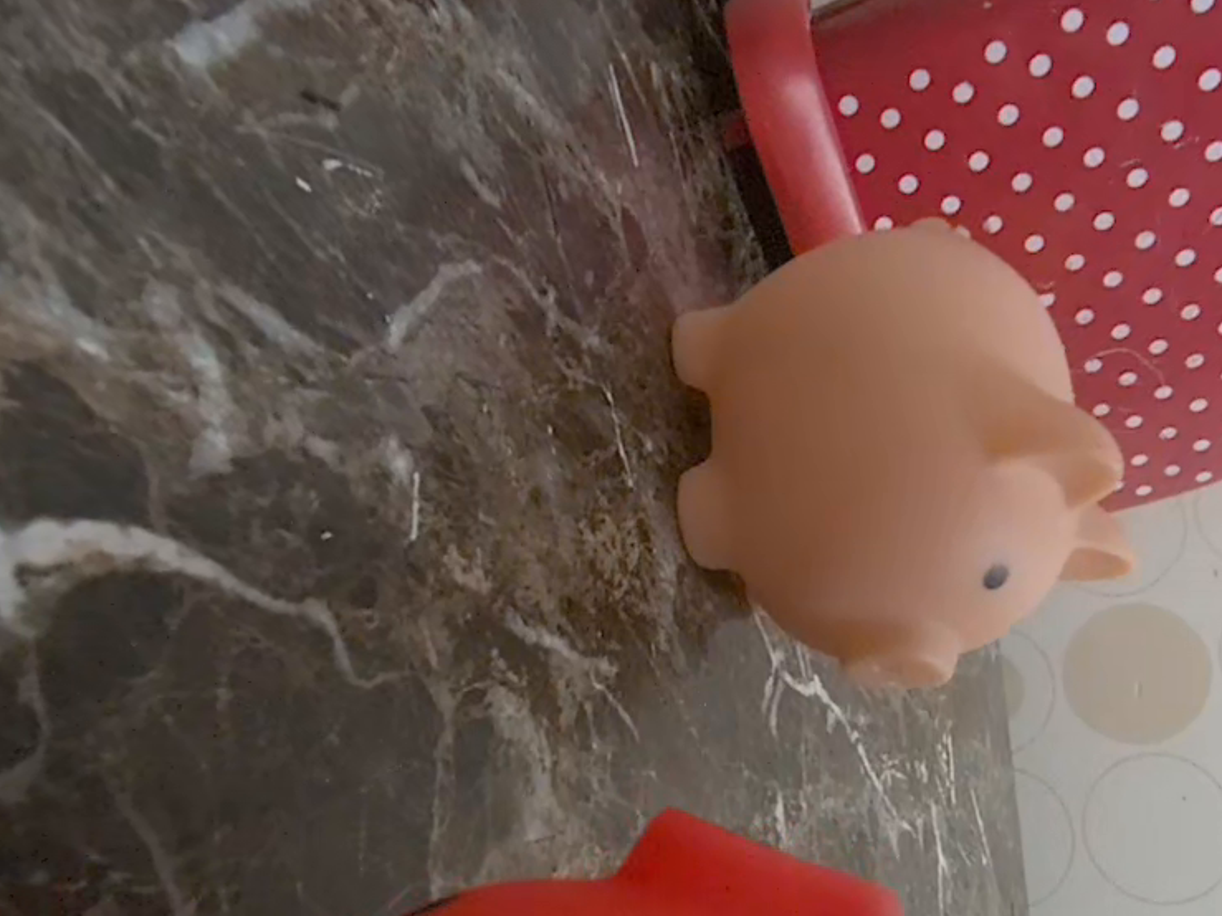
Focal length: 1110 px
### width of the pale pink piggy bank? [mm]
108 millimetres

